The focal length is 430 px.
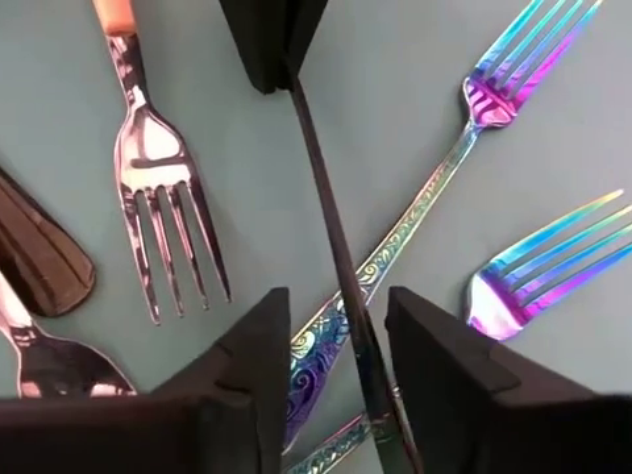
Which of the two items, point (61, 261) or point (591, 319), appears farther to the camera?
point (591, 319)

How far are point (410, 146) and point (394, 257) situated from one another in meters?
0.04

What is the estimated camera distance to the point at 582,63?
193 millimetres

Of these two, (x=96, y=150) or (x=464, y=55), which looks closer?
(x=96, y=150)

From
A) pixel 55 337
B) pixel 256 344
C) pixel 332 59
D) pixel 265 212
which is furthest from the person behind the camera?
pixel 332 59

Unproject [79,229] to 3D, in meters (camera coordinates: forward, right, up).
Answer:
(0.121, -0.069, 0.002)

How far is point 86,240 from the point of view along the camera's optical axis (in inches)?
4.76

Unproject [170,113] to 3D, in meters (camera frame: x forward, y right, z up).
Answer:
(0.137, -0.048, 0.040)

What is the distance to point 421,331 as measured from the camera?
8.1cm

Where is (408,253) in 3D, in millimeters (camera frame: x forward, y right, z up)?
(148, 32, -6)

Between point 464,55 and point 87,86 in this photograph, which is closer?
point 87,86

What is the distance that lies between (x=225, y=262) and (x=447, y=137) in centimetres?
9.6

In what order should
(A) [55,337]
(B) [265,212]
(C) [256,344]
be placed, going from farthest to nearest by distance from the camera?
(B) [265,212] > (A) [55,337] > (C) [256,344]

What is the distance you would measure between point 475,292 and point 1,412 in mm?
141

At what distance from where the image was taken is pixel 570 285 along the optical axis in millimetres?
161

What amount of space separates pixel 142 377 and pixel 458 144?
0.444 feet

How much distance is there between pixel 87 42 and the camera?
13.5 cm

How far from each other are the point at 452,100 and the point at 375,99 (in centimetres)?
3.2

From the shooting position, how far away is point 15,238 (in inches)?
4.47

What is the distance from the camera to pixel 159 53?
0.461 ft

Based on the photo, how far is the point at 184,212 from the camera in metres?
0.13

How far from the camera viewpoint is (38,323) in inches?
4.43

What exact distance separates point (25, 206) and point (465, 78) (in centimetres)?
16.2
